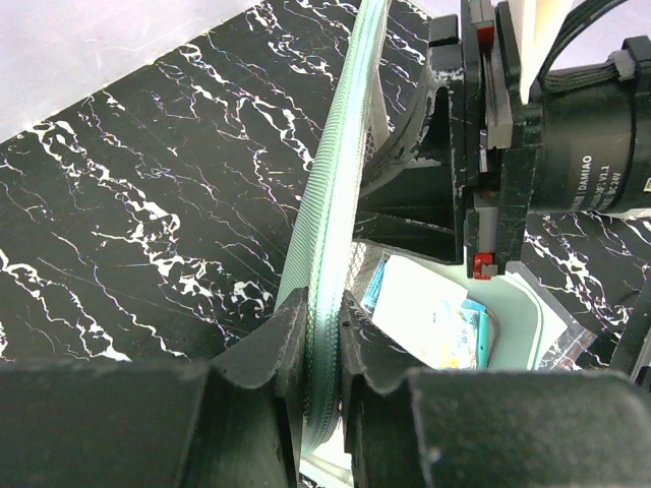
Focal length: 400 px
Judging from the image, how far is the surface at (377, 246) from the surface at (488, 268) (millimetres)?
~59mm.
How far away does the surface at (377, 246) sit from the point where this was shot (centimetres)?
~21.5cm.
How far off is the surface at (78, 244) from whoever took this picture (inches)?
~16.4in.
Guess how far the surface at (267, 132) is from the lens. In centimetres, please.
~52.2cm.
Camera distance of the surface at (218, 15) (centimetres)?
~57.4cm.
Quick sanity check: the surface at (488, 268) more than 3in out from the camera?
Yes.
